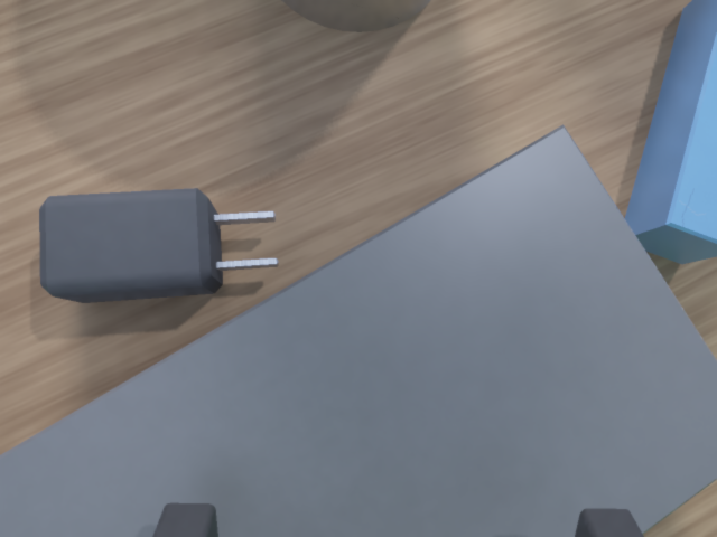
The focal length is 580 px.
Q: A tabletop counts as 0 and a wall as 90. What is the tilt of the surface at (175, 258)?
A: ~0°
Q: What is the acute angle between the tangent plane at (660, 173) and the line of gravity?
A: ~0°
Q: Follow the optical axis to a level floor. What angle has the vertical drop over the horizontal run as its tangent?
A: ~80°
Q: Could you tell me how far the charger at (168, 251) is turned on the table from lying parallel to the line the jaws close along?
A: ~6°
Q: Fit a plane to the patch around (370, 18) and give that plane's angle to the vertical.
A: ~7°
